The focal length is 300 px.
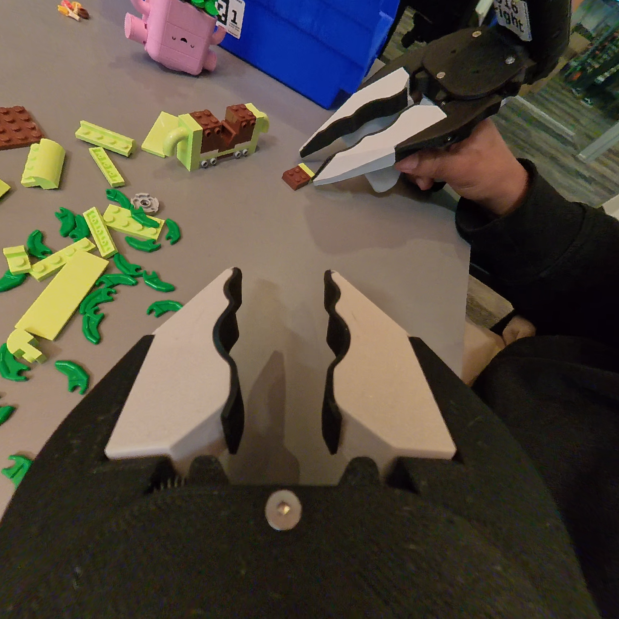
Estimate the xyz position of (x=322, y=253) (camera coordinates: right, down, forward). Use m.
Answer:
(0.009, -0.043, 0.228)

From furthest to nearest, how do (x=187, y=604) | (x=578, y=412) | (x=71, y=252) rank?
(x=578, y=412), (x=71, y=252), (x=187, y=604)

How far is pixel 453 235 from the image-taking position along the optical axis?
0.31 meters

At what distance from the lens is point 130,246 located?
0.17 metres

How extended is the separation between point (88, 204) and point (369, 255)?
0.20 meters

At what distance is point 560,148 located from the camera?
9.866 ft

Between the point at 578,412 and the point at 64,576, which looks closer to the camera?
the point at 64,576

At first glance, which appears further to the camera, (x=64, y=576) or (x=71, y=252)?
(x=71, y=252)

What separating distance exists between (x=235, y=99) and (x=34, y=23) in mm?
161

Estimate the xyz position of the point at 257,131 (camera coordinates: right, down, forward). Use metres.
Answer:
(-0.041, -0.141, 0.232)

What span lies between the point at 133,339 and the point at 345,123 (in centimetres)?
22.8

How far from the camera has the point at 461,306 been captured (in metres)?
0.26

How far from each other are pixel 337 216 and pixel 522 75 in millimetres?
150

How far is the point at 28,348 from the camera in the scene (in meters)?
0.12

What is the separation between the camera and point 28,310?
131 millimetres

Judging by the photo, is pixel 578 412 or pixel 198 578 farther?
pixel 578 412

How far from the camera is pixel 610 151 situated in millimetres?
3552

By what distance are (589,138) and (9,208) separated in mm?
4976

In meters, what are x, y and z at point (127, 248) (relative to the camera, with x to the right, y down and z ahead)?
(-0.106, -0.036, 0.169)

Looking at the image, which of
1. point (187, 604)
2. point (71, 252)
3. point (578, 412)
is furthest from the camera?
point (578, 412)

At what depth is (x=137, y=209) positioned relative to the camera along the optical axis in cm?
17.7

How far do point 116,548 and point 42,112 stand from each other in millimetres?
265

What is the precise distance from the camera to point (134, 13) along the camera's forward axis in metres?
0.28
